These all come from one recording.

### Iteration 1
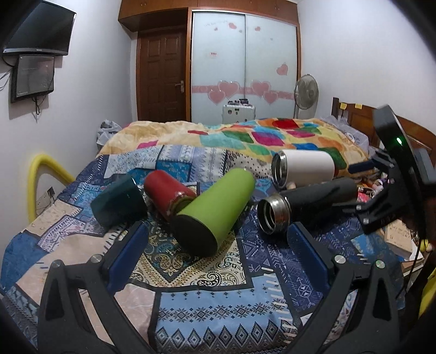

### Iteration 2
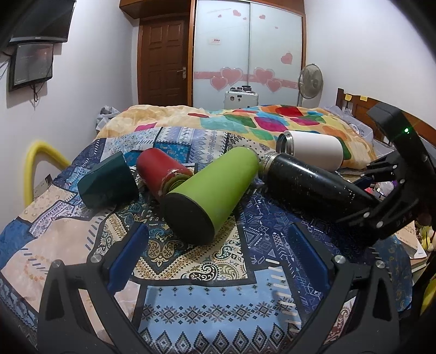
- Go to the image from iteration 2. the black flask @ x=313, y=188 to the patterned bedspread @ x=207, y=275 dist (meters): 0.16
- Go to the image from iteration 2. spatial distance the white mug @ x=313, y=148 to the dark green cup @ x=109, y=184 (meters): 0.34
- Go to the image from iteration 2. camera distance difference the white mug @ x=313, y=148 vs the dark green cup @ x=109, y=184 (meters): 0.08
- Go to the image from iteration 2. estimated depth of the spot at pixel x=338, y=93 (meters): 1.21
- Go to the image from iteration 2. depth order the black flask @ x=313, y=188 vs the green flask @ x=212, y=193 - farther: black flask
